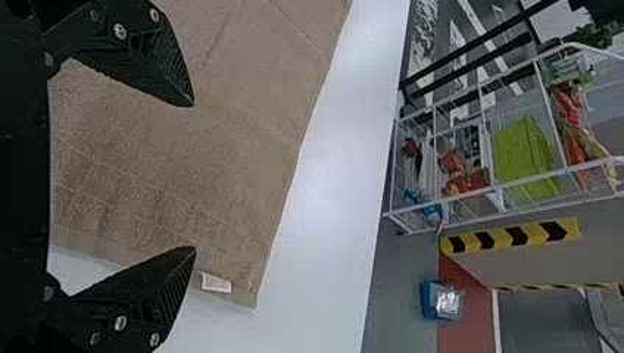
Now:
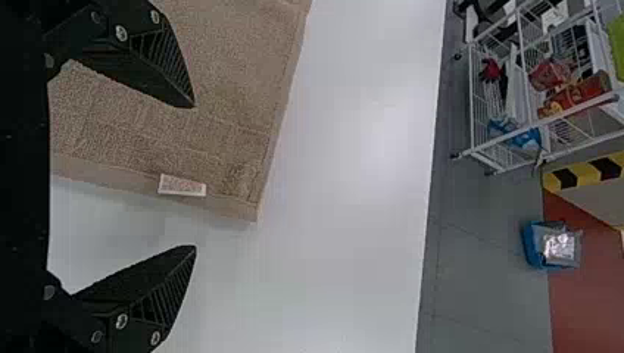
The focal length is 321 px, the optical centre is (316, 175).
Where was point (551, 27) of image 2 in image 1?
[455, 119]
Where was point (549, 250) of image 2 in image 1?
[440, 305]
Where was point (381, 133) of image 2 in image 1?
[346, 227]
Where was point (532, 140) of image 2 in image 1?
[435, 212]
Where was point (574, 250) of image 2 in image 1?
[458, 306]
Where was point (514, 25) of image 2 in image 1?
[430, 114]
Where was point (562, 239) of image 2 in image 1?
[451, 296]
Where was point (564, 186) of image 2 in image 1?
[455, 250]
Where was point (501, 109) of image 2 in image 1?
[415, 181]
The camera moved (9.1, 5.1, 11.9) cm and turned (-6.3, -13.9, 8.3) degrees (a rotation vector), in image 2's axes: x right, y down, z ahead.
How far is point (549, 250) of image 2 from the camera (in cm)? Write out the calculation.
Match in image 1: (440, 305)
Lens distortion: small
Corrected for the turn = (440, 305) rotated by (6.3, 13.9, -8.3) degrees = (552, 254)
Shift in y = 254 - 250 = 4 px, too small to triangulate
Depth by eye ≈ 157.7 cm
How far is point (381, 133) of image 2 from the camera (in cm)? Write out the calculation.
Match in image 1: (346, 227)
Lens distortion: small
Corrected for the turn = (346, 227) rotated by (6.3, 13.9, -8.3) degrees = (432, 182)
Shift in x = 432 - 381 = 51 px
Pixels from centre = 432 - 316 = 116 px
Depth = (focal length × move right - pixels from centre × move ahead) / shift = (321 × 9.1 - 116 × 11.9) / 51 = (2921.1 - 1380.4) / 51 = 1540.7 / 51 = 30.2 cm
